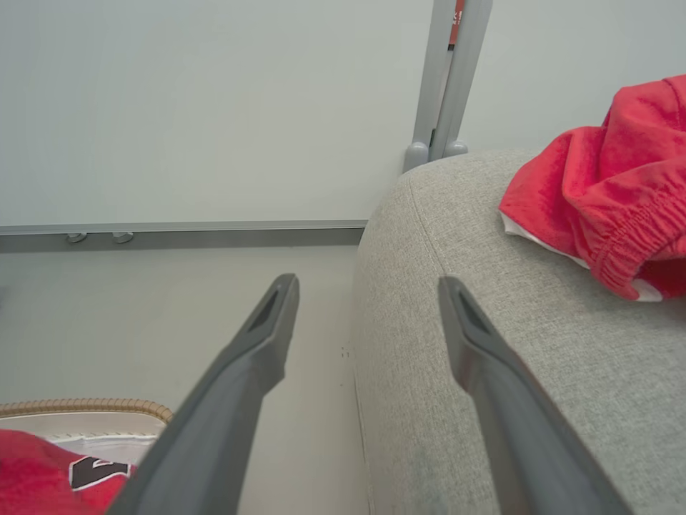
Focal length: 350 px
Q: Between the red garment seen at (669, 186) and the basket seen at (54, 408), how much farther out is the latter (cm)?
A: roughly 18.1 cm
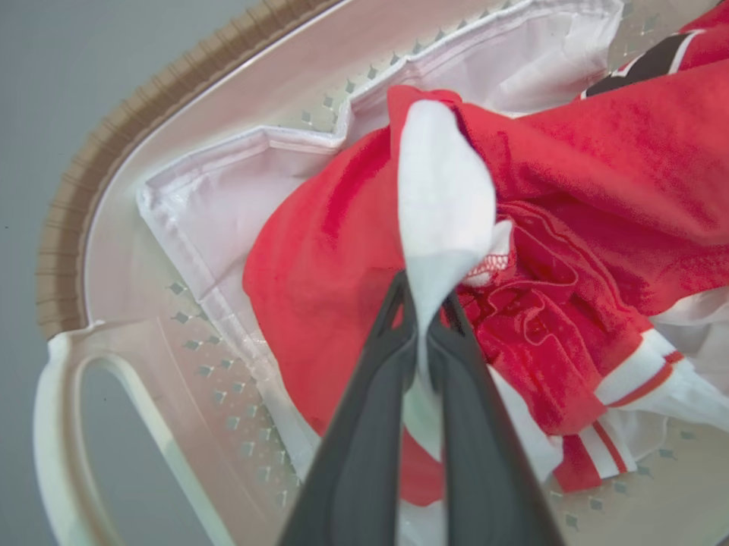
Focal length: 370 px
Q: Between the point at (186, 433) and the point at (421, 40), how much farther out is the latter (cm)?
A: roughly 4.1 cm
